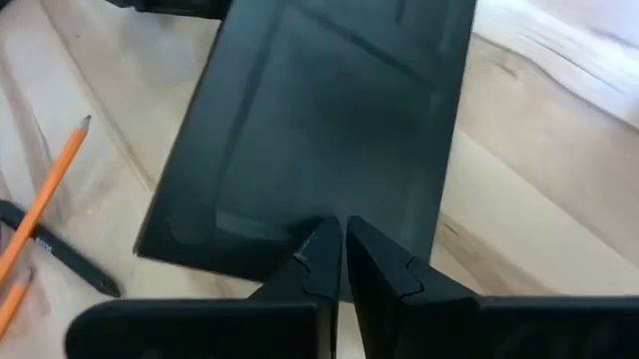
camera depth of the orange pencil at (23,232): 21.6 centimetres.
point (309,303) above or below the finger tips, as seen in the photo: Below.
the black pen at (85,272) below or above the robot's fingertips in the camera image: Below.
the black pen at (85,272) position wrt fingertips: 16.1 centimetres left, 7.4 centimetres down, 7.7 centimetres forward.
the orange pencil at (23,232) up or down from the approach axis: Down.
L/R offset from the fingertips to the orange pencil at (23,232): 21.0 centimetres left.
